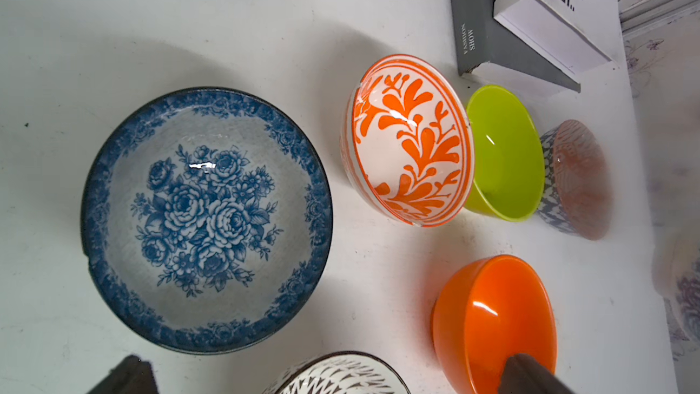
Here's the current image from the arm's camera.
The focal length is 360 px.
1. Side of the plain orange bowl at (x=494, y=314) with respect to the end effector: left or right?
right
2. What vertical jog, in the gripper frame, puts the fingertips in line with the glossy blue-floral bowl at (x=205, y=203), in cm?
down: 2.9 cm
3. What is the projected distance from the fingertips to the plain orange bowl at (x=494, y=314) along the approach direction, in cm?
about 16.4 cm
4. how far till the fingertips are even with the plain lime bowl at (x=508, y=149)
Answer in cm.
about 26.2 cm
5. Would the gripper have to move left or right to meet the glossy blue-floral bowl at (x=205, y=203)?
left
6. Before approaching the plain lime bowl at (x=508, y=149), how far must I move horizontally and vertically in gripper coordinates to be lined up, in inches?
right: 6.8 in and down: 2.3 in
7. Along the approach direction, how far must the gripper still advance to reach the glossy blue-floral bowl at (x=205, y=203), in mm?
about 122 mm
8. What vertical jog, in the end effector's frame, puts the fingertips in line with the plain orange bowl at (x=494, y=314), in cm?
down: 16.0 cm
